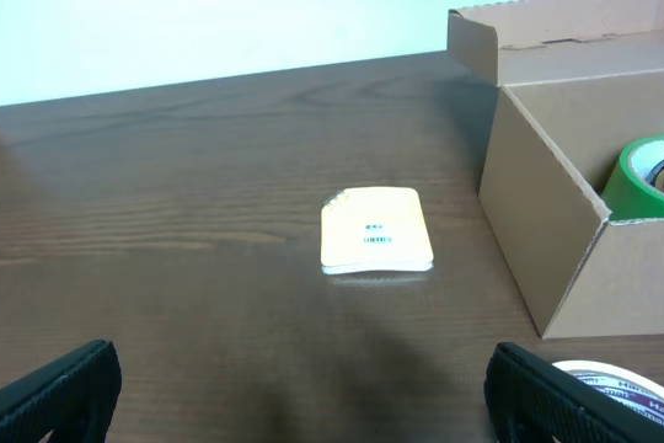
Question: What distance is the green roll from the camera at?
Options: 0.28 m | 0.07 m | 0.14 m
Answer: 0.28 m

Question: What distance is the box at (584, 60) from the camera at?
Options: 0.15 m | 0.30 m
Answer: 0.30 m

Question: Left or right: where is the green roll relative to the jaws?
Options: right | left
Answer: right

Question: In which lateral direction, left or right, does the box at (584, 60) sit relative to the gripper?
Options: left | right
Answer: right

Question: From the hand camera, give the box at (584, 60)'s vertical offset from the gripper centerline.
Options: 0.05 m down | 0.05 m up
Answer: 0.05 m up

